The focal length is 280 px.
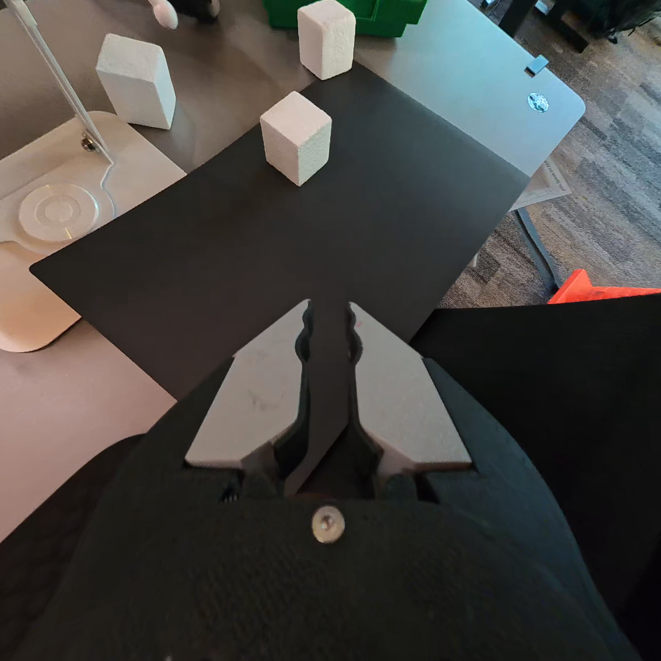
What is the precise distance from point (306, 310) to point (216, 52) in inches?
16.51

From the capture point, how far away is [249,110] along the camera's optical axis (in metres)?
0.330

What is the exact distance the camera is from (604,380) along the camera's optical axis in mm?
138

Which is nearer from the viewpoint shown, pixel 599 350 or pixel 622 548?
pixel 622 548

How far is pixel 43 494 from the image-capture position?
0.217 meters

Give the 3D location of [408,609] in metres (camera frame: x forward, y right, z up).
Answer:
(0.041, 0.011, -0.041)

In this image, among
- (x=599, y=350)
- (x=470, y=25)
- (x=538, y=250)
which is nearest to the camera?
(x=599, y=350)

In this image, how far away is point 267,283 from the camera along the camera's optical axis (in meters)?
0.268

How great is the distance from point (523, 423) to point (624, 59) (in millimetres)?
3084

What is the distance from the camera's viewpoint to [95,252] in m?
0.247

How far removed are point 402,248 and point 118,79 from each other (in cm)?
31.2

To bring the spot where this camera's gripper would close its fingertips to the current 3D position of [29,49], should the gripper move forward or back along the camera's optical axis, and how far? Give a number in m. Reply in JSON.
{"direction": "forward", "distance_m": 0.147}

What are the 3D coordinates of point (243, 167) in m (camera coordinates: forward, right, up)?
(0.301, -0.094, 0.178)

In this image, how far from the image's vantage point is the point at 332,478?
21.4 cm

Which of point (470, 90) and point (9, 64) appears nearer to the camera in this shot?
point (9, 64)

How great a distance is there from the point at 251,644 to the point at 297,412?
0.043 m

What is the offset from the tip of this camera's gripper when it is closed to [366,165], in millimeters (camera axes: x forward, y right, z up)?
(169, 42, 176)

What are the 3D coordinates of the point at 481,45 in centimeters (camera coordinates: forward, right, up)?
(42.8, 23.3, 43.9)

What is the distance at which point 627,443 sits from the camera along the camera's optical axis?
116 mm

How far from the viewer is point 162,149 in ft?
0.985

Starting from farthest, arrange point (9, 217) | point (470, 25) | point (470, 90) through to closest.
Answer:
point (470, 25) > point (470, 90) > point (9, 217)

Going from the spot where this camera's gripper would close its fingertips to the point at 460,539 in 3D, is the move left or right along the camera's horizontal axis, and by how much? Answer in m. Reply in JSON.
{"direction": "right", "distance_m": 0.023}

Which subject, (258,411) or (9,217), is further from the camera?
(9,217)

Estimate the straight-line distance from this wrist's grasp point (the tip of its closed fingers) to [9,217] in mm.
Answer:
320

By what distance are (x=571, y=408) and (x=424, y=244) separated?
21.0cm

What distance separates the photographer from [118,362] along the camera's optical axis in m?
0.248

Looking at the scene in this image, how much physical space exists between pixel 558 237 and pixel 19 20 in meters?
1.853
